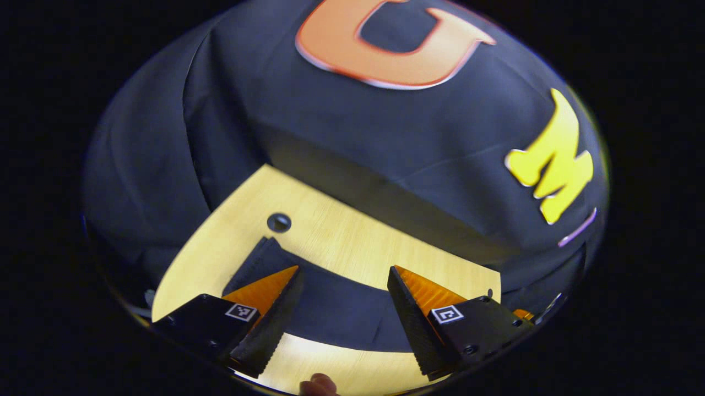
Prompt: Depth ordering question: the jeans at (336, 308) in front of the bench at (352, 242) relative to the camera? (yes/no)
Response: Yes.

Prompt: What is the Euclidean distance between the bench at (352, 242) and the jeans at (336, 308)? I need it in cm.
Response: 18.4 centimeters.

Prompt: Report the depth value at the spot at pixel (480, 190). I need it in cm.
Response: 28.6 centimeters.

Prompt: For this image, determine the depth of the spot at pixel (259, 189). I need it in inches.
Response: 15.8 inches.

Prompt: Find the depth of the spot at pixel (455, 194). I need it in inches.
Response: 12.5 inches.

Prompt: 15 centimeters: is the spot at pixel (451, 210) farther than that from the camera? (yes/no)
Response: Yes.

